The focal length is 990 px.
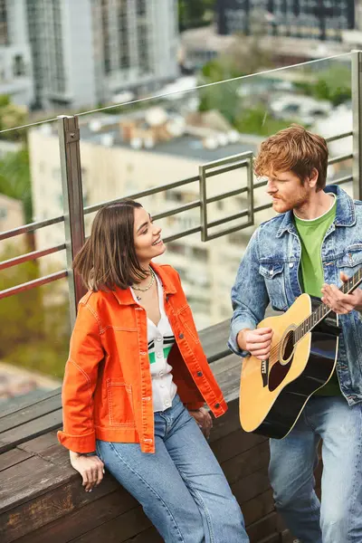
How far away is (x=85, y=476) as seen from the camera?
9.81ft

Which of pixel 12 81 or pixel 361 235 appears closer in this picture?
pixel 361 235

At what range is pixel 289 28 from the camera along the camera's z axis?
258 feet

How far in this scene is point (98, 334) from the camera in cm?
294

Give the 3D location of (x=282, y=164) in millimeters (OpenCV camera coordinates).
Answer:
(295, -311, 2861)

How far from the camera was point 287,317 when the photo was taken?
9.87 ft

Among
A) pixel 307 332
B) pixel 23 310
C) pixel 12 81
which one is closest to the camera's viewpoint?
pixel 307 332

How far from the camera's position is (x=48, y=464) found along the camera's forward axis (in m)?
3.10

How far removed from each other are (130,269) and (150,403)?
1.33ft

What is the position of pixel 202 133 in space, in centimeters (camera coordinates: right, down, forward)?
(72, -466, 3334)

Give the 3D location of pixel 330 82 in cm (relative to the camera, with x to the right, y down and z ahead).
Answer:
(80, -101, 530)

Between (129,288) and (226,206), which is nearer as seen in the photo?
(129,288)

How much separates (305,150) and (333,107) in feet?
19.1

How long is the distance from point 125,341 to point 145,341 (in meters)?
0.06

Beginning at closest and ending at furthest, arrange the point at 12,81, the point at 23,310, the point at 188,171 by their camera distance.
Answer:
the point at 188,171
the point at 23,310
the point at 12,81

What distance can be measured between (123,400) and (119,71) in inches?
3065

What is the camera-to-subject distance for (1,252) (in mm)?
3492

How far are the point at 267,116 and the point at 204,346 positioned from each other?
5.28ft

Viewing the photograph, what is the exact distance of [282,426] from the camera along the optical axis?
2.97 meters

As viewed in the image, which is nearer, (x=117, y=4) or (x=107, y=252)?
(x=107, y=252)

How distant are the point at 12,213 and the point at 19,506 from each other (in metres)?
0.90

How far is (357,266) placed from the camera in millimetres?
2852

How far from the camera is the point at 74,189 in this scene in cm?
341
